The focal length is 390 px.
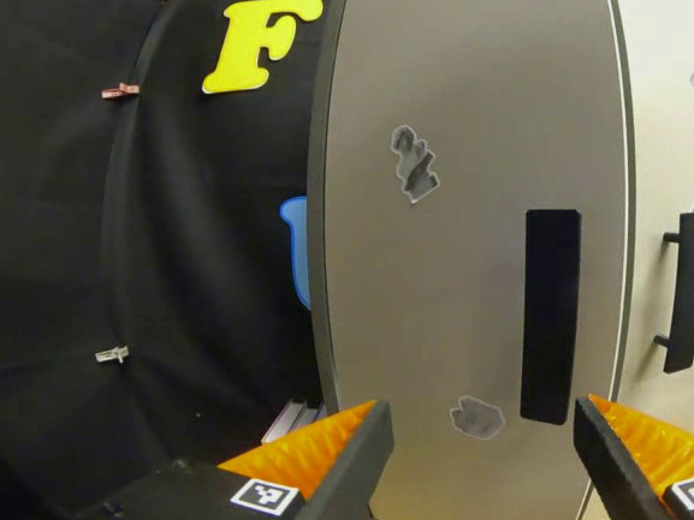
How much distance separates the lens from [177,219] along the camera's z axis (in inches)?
34.72

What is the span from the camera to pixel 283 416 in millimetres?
628

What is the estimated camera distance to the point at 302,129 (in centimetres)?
85.4

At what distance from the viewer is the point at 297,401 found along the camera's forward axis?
685 mm

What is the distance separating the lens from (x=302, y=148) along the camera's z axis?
0.862 meters

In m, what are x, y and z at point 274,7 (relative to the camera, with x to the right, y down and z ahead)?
(-0.263, -0.728, 0.816)

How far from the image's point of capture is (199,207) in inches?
34.76

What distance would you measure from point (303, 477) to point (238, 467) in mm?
21

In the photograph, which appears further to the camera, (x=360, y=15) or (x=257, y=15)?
(x=257, y=15)

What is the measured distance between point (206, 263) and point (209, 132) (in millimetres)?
348

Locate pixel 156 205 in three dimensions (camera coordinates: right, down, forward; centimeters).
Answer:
(-48.7, -13.1, 87.4)

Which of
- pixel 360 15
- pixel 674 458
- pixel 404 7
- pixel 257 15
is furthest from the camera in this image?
pixel 257 15

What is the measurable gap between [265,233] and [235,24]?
634mm

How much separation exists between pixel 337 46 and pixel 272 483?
40.0 centimetres

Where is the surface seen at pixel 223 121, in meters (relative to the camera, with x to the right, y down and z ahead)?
(-0.327, -0.359, 0.859)

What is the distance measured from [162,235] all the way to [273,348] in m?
0.407

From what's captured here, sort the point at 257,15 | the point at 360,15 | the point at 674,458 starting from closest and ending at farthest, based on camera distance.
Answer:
1. the point at 674,458
2. the point at 360,15
3. the point at 257,15

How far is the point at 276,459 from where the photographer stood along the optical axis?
0.347 feet

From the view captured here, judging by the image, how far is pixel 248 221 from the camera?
0.890 m

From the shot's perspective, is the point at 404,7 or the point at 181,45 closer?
the point at 404,7

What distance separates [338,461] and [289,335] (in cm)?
83.7

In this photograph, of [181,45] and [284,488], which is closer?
[284,488]

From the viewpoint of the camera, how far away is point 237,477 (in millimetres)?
88
